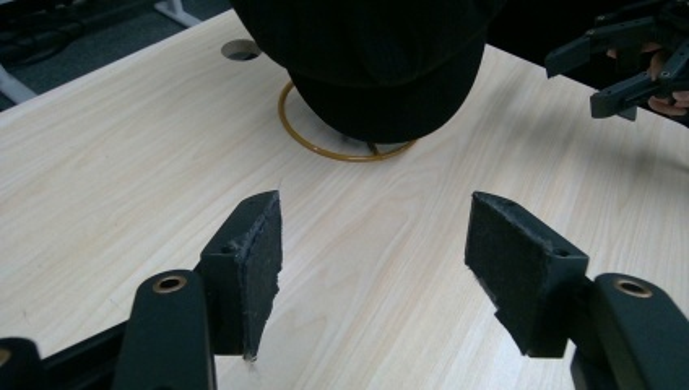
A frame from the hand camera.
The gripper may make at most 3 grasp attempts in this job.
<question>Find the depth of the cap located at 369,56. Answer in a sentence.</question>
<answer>The range from the camera to the cap located at 369,56 is 224 millimetres.</answer>
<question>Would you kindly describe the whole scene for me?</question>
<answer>A black cap sits above a yellowish-brown ring on a pale wood-grain table. Two dark gripper jaws reach in from the bottom of the view, and another dark gripper with someone's fingers on it is visible at the upper right.</answer>
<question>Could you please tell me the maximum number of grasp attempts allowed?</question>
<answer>3 attempts</answer>
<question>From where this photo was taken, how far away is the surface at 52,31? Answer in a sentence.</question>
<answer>From the lens, the surface at 52,31 is about 1537 millimetres away.</answer>
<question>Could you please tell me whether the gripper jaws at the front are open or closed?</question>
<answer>The gripper jaws are open, with a clear gap between them.</answer>
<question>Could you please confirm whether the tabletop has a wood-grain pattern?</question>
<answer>Yes, the tabletop has a wood-grain pattern.</answer>
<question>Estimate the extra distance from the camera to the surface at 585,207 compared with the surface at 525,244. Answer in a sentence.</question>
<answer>Along the viewing axis, the surface at 585,207 lies beyond the surface at 525,244 by 263 millimetres.</answer>
